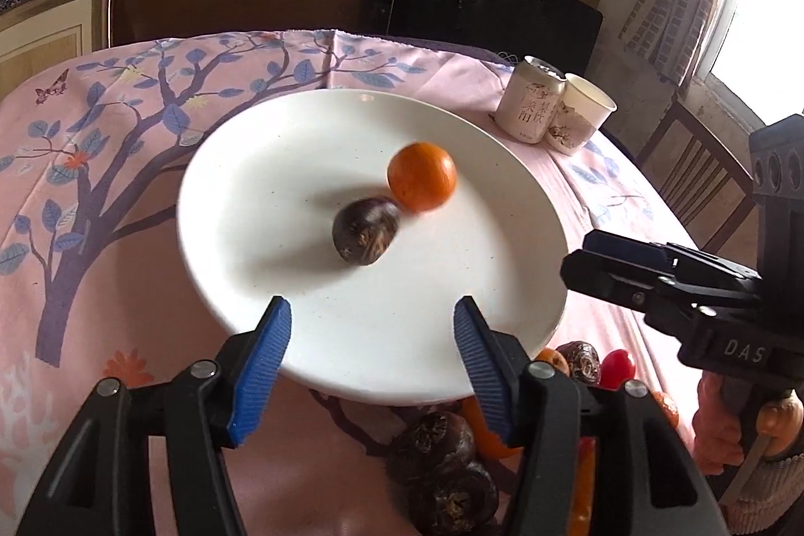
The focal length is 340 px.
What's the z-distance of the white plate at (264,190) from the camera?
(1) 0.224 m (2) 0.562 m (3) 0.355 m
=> 1
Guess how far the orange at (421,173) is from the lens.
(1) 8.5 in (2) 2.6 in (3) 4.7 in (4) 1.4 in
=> 1
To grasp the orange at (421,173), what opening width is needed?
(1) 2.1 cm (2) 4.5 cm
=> 2
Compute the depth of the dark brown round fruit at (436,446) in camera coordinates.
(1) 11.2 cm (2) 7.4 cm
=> 1
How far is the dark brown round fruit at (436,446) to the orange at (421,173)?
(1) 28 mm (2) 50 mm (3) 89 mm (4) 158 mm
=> 4
